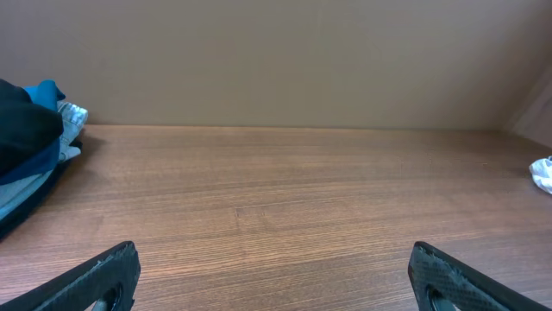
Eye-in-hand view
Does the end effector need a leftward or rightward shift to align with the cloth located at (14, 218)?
left

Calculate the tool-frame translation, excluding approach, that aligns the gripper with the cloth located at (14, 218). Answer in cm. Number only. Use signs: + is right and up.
(-29.8, -12.9)

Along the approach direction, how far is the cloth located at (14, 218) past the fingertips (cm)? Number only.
17.9

